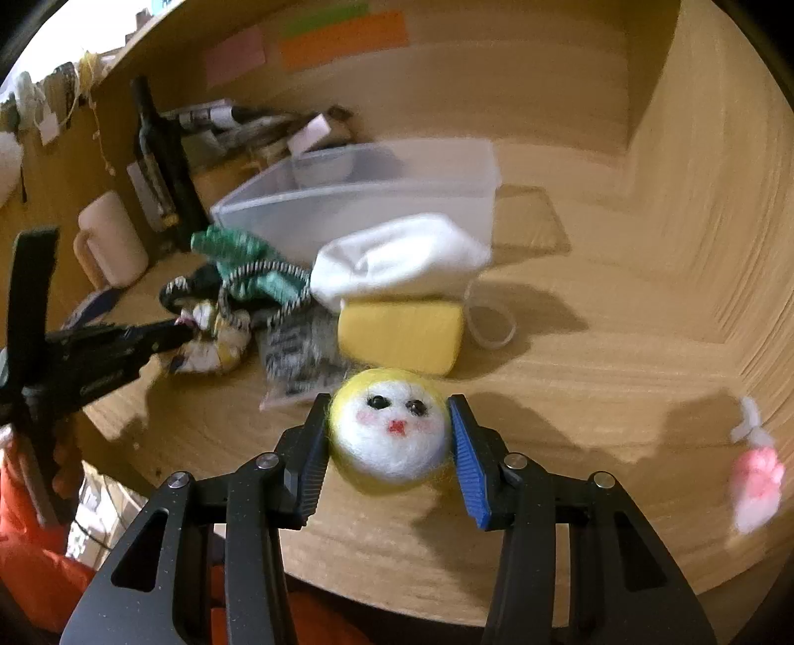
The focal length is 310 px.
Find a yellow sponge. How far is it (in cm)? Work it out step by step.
Pixel: (415, 334)
Endpoints: (339, 323), (461, 340)
Size in the image = sqrt((461 - 339)^2 + (340 - 323)^2) = 123 px
True size ≈ 6.1 cm
Depth = focal length * true size / size in the image = 310 * 6.1 / 123 = 15.4 cm
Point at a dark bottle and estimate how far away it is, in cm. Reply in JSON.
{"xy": [166, 168], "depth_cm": 29.0}
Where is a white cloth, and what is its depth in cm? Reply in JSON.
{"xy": [415, 256], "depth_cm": 12.5}
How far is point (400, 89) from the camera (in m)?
0.340
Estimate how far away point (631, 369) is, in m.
0.143
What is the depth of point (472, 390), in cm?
15.9
